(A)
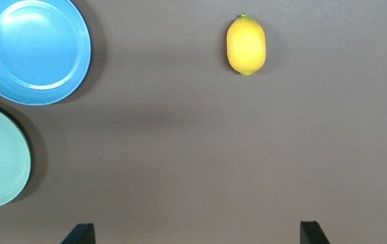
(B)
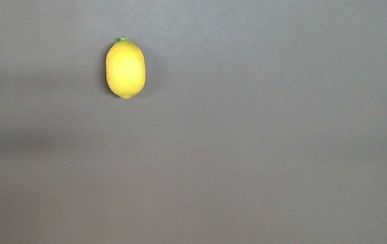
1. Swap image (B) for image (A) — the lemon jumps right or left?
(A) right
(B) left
A
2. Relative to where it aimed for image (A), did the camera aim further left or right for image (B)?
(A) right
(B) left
A
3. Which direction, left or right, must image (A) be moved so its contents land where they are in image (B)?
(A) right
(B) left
B
